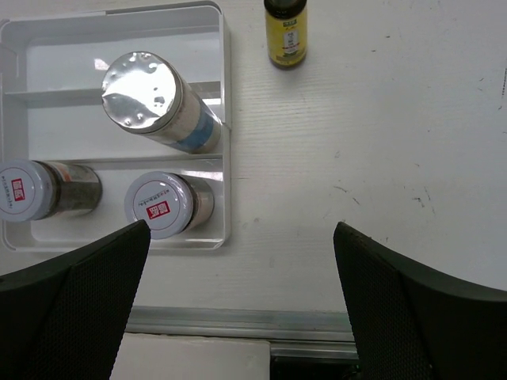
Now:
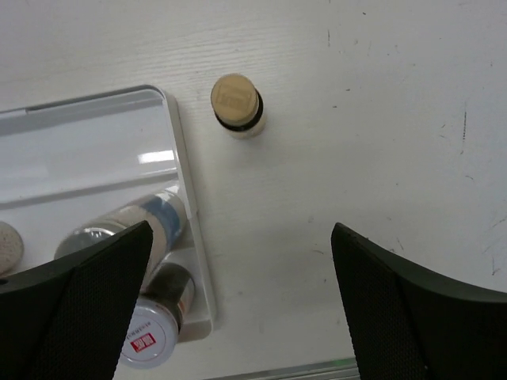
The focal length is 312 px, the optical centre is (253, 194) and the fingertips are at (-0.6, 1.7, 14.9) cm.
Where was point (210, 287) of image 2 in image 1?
[228, 208]
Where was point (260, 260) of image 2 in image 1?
[281, 189]
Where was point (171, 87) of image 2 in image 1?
[228, 18]
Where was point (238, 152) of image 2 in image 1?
[276, 81]
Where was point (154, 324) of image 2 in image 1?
[172, 193]
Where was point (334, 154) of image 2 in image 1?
[368, 95]
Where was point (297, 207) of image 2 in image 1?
[325, 141]
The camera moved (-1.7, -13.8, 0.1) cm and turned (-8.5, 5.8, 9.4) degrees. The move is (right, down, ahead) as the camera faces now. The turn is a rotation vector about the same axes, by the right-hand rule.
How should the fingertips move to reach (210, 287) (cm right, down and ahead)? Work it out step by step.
In image 1: (228, 208)
Lens distortion: small
Corrected for the turn = (228, 208) rotated by (8.5, -5.8, -9.4) degrees = (195, 168)
Disparity in y = 168 - 287 = -119 px
Pixels from centre = 168 - 194 = -26 px
Depth = (focal length * move down - pixels from centre * move ahead) / disparity = (312 * (-13.8) - (-26) * 0.1) / (-119) = (-4305.6 - (-2.6)) / (-119) = -4303 / (-119) = 36.2 cm
Right of the camera ≈ -5.1 cm
Down from the camera ≈ 10.9 cm
From the fingertips = (right, down, depth) - fingertips = (-5.1, 10.9, 36.2) - (-0.6, 1.7, 14.9) = (-4.5, 9.2, 21.3) cm
Between the fingers? no
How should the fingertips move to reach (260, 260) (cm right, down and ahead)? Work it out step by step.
In image 1: (281, 189)
Lens distortion: small
Corrected for the turn = (281, 189) rotated by (8.5, -5.8, -9.4) degrees = (245, 141)
Disparity in y = 141 - 260 = -119 px
Pixels from centre = 141 - 194 = -53 px
Depth = (focal length * move down - pixels from centre * move ahead) / disparity = (312 * (-13.8) - (-53) * 0.1) / (-119) = (-4305.6 - (-5.3)) / (-119) = -4300.3 / (-119) = 36.1 cm
Right of the camera = (x - centre x) * depth / focal length = (260 - 253) * 36.1 / 312 = 0.8 cm
Down from the camera = (y - centre y) * depth / focal length = (260 - 194) * 36.1 / 312 = 7.6 cm
From the fingertips = (right, down, depth) - fingertips = (0.8, 7.6, 36.1) - (-0.6, 1.7, 14.9) = (1.4, 5.9, 21.2) cm
Between the fingers? no
